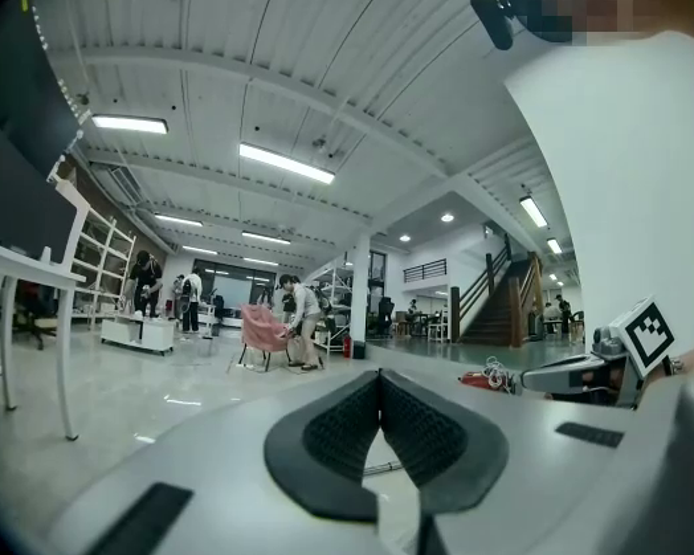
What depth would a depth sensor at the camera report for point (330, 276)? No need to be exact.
5.0 m

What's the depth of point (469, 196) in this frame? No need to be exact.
2.6 m

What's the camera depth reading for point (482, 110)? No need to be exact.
1.4 m

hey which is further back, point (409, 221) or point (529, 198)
point (409, 221)

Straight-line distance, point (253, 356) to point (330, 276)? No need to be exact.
2.6 m

